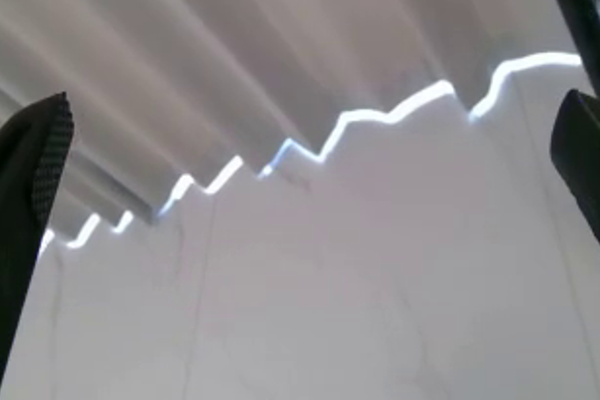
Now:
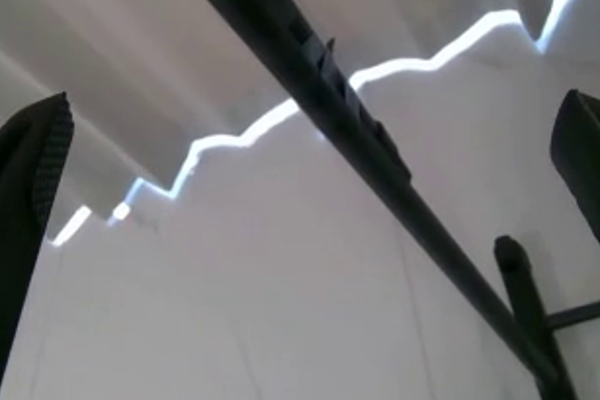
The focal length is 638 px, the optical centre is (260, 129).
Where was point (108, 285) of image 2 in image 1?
[263, 234]
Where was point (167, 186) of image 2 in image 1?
[316, 150]
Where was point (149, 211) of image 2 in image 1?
[298, 171]
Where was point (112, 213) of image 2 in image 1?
[263, 169]
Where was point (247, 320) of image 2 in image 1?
[405, 270]
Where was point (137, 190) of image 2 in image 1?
[285, 150]
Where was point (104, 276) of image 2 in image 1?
[258, 225]
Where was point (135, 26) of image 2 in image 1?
[317, 7]
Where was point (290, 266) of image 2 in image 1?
[445, 226]
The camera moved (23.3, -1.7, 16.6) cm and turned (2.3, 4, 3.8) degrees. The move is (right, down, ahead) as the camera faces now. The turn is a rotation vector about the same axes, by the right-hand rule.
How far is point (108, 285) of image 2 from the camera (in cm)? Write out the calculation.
In image 1: (263, 234)
Lens distortion: small
Without the rotation = (263, 234) rotated by (-2.3, -4, -3.8) degrees = (226, 262)
Shift in x = 226 - 108 = 118 px
Pixels from centre = 226 - 260 = -34 px
Depth = (focal length × move right - pixels from centre × move ahead) / shift = (638 × 23.3 - (-34) × 16.6) / 118 = (14865.4 - (-564.4)) / 118 = 15429.8 / 118 = 130.8 cm
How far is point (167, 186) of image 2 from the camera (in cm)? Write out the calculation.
In image 1: (316, 150)
Lens distortion: small
Without the rotation = (316, 150) rotated by (-2.3, -4, -3.8) degrees = (274, 173)
Shift in x = 274 - 167 = 107 px
Pixels from centre = 274 - 260 = 14 px
Depth = (focal length × move right - pixels from centre × move ahead) / shift = (638 × 23.3 - 14 × 16.6) / 107 = (14865.4 - 232.4) / 107 = 14633 / 107 = 136.8 cm
